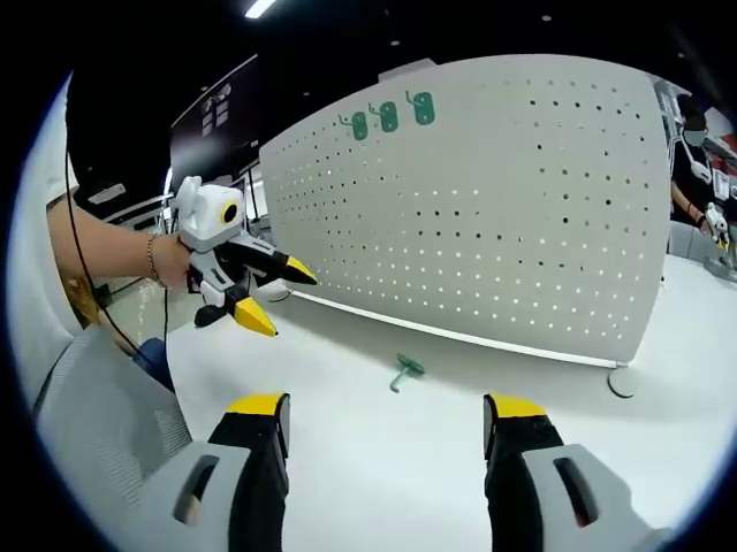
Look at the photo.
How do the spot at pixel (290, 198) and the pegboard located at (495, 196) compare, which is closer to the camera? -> the pegboard located at (495, 196)
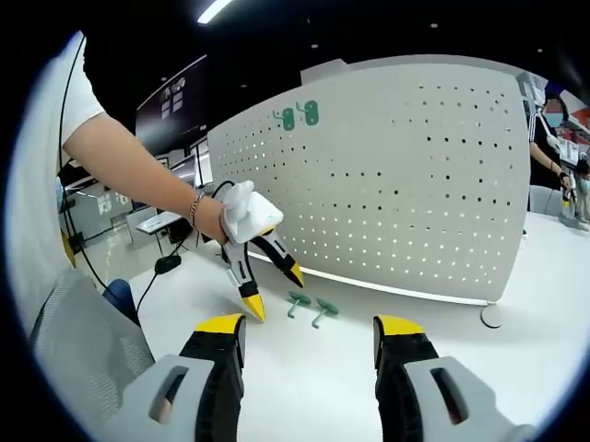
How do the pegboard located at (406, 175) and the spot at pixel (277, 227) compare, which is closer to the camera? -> the pegboard located at (406, 175)
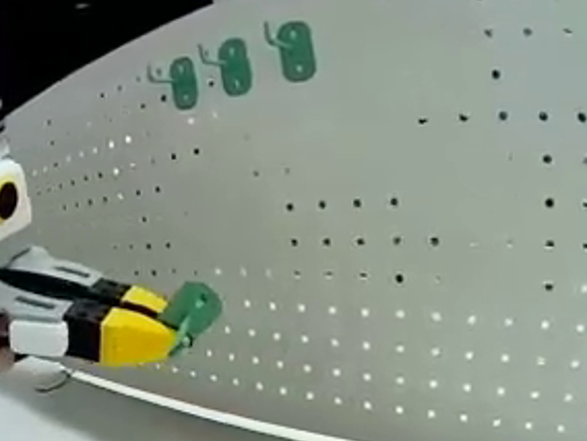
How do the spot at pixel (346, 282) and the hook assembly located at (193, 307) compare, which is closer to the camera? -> the hook assembly located at (193, 307)
